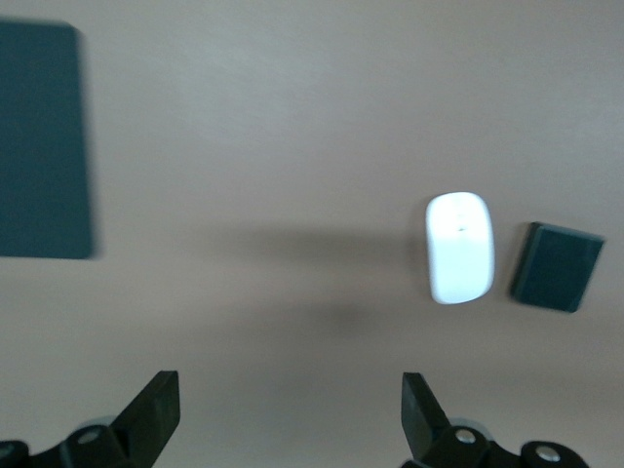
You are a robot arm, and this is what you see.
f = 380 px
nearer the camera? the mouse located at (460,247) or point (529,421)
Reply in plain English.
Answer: The mouse located at (460,247) is nearer.
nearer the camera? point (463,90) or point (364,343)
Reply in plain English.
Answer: Point (463,90) is nearer.
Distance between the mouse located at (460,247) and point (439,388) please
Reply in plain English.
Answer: Around 17.1 centimetres.
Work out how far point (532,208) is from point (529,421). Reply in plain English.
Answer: About 25.2 centimetres, straight-line.
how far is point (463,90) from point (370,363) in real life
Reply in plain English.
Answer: Roughly 28.9 centimetres in a straight line.
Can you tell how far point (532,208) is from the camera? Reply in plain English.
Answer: Around 37.5 centimetres.
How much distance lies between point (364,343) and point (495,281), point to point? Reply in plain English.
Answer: Best guess: 15.2 centimetres.
